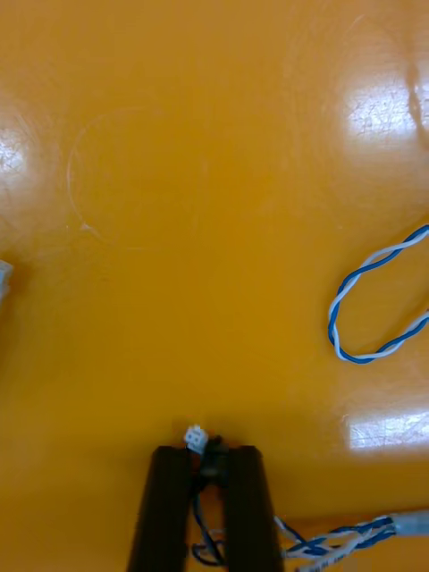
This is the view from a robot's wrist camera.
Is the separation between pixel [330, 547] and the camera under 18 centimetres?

Yes

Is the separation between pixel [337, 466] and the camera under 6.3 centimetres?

No

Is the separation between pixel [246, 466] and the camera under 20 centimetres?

Yes

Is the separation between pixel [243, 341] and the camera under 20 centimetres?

Yes

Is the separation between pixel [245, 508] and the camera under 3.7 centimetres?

No

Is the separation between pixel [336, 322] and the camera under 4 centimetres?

No

